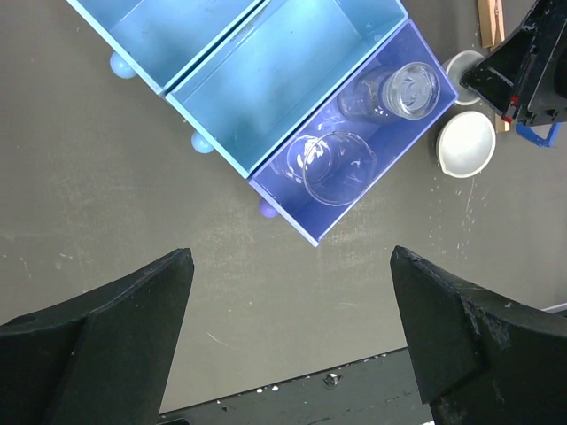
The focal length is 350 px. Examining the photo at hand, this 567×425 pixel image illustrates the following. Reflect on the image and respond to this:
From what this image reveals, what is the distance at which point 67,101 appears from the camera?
10.72 inches

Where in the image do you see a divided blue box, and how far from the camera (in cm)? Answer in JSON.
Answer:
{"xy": [283, 80], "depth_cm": 30.4}

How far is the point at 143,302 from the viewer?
0.333ft

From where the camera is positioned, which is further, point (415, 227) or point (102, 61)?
point (415, 227)

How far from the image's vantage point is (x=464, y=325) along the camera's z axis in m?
0.085

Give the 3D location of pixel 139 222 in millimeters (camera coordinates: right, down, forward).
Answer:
(-132, 9, 306)

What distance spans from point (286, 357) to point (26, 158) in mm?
306

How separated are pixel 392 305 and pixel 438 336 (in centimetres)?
31.0

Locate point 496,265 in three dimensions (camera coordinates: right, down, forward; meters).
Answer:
(0.253, 0.063, 0.415)

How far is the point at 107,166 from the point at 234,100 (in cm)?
12.1

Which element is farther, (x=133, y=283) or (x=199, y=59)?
(x=199, y=59)

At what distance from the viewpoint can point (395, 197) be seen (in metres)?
0.362

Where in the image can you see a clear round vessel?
(413,87)

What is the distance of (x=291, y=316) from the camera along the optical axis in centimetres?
36.4

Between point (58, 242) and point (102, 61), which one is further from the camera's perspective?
point (58, 242)

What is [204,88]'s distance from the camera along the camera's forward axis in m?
0.290

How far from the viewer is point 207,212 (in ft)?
1.045

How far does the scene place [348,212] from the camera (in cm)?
35.2

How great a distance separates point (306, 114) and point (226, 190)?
0.367ft

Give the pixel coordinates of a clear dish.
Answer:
[339, 166]
